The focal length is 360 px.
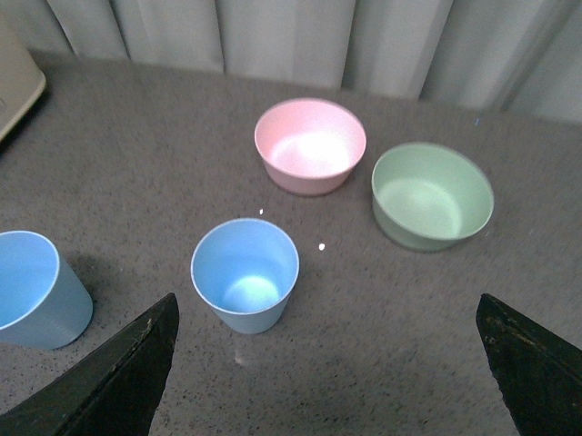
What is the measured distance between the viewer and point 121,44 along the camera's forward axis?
1.661 ft

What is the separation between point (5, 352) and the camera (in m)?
0.288

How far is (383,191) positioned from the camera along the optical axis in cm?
39.1

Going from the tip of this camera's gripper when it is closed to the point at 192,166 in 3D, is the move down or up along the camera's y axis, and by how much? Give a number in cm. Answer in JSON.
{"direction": "up", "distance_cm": 8.6}

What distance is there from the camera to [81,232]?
35.6cm

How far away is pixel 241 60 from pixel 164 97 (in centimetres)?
11.8

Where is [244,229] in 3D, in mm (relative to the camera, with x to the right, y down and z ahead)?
(-37, 5, 282)

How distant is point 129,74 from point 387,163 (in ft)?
1.245

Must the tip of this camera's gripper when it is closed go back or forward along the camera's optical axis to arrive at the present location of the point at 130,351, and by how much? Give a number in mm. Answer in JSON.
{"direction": "back", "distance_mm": 25}

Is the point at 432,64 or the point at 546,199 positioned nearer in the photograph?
the point at 546,199

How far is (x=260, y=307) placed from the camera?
31.7 centimetres

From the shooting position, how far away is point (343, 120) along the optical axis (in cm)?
41.0

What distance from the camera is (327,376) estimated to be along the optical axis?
290mm

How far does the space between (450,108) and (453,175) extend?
6.44 inches

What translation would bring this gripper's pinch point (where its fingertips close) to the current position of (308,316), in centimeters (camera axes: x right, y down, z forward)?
(0.7, 6.0, 21.7)

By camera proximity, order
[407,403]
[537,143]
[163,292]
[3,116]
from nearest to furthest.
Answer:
[407,403] → [163,292] → [3,116] → [537,143]

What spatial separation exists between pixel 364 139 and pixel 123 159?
273 mm

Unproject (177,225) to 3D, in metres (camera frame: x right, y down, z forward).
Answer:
(-0.115, 0.003, 0.366)

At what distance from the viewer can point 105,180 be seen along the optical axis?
396 mm

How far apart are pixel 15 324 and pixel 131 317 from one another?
0.097 metres

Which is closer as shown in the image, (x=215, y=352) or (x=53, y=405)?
(x=53, y=405)

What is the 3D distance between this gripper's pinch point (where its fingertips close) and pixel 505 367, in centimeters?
4.8

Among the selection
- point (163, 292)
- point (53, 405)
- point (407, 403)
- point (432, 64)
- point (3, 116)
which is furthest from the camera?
point (432, 64)

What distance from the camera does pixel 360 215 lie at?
1.251 feet

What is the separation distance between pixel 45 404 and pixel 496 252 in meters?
0.393

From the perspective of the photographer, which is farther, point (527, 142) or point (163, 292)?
point (527, 142)

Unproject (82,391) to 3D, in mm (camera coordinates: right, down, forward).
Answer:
(-37, 30, 64)
